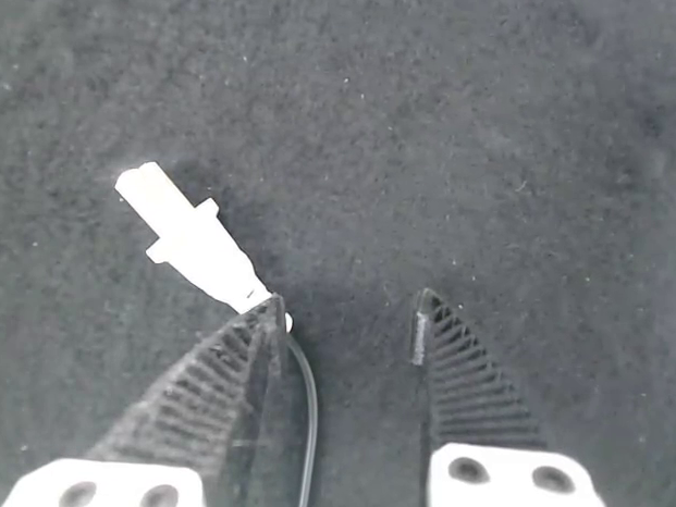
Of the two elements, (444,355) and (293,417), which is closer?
(444,355)

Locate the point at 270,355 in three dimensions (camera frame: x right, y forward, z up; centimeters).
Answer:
(-1.6, 11.4, -2.3)

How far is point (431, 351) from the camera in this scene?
0.104 m

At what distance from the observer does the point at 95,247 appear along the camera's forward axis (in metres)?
0.125

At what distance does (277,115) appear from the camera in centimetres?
12.9

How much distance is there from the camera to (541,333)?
13.8 cm

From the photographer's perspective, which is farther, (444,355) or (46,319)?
(46,319)

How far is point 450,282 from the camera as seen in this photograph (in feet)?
0.442

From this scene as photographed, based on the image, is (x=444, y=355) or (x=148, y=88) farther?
(x=148, y=88)

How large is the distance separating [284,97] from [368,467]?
0.101 m

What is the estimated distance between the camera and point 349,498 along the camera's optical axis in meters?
0.134

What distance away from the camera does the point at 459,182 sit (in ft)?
0.440

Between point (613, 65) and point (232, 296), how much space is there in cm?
12.1

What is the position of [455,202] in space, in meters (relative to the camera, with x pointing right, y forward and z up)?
(0.032, 0.134, 0.014)

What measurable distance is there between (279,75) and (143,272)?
0.062 meters

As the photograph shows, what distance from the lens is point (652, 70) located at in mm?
138

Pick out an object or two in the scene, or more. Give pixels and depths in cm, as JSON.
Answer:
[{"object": "plug", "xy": [191, 244], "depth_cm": 11.9}]

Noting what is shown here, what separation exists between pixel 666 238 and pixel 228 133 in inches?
4.89
